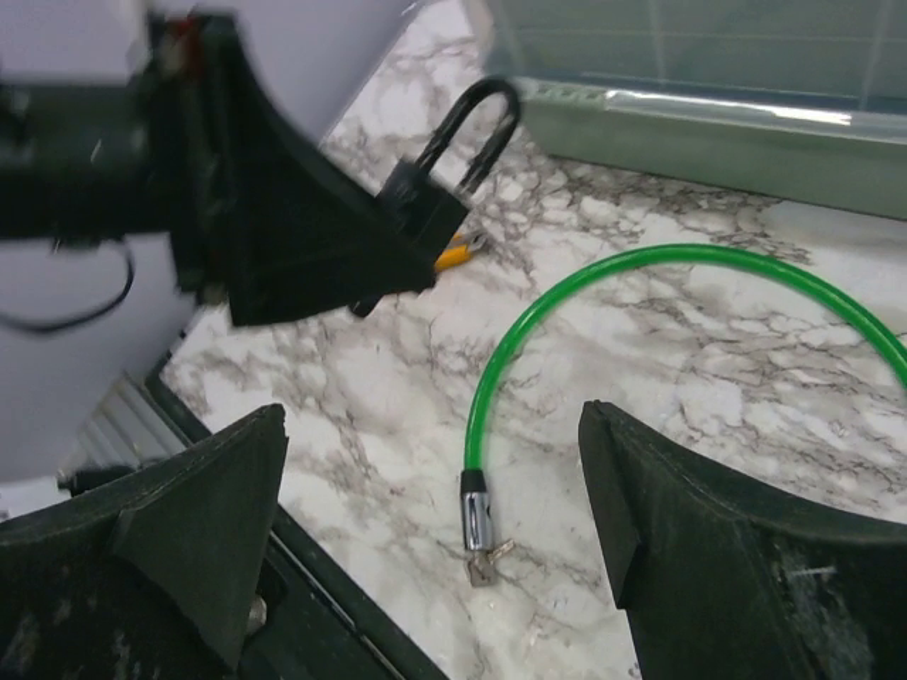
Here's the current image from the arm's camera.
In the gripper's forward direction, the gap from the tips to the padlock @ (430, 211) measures 11.3 cm.
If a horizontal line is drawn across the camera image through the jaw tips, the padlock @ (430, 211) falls above it.
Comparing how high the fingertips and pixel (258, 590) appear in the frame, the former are higher.
